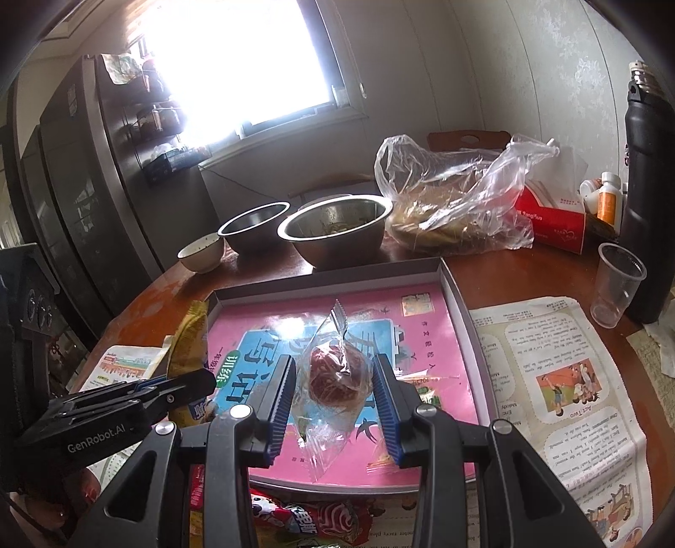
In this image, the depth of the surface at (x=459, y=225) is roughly 30.9 centimetres.
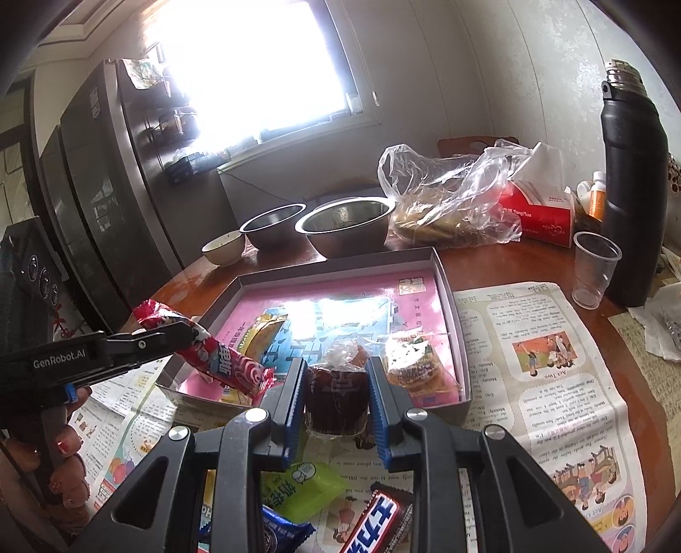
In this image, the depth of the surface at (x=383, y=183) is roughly 36.5 centimetres.
